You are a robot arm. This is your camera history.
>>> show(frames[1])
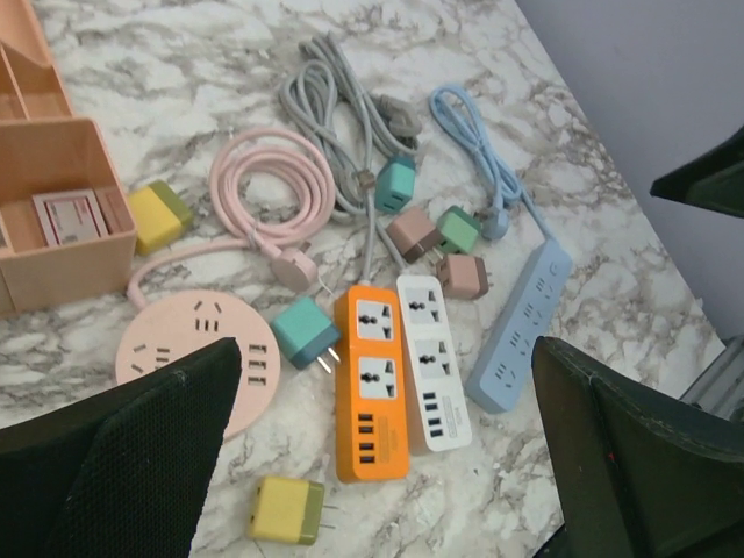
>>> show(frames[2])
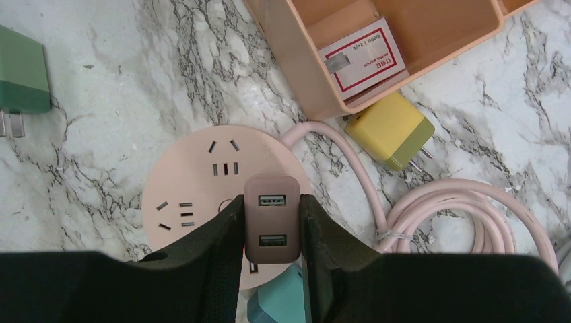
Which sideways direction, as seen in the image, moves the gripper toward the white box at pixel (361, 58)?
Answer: right
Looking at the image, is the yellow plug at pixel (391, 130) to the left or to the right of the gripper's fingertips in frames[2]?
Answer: right
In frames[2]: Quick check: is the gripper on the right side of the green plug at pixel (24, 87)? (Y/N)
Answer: Y
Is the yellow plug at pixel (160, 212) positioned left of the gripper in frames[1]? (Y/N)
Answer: Y
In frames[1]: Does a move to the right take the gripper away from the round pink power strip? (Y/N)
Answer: Y
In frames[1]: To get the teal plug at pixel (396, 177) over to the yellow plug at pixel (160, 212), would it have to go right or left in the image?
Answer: left
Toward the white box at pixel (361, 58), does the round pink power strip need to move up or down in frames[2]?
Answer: up
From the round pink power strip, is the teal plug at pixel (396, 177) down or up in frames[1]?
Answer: up
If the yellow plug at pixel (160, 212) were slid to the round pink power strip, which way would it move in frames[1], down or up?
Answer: down
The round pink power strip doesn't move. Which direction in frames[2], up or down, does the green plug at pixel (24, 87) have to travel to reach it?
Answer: down
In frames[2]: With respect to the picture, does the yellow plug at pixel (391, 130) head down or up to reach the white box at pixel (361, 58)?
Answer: up
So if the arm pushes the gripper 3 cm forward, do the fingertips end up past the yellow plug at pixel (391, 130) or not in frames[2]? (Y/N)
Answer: N
